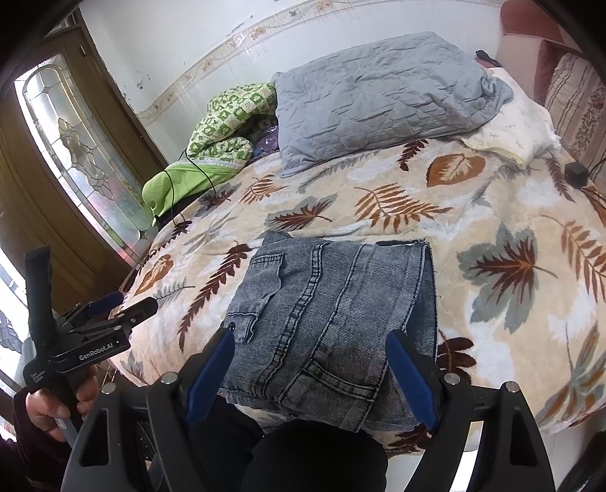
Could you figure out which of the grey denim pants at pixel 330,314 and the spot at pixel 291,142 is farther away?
spot at pixel 291,142
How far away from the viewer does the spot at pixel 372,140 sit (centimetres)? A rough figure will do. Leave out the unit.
48
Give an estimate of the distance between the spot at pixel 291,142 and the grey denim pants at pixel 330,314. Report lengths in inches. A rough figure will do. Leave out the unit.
20
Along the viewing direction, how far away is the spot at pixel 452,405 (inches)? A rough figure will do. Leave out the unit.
2
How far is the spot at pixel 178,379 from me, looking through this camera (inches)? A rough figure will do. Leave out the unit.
3
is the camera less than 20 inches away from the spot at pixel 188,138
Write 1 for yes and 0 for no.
0
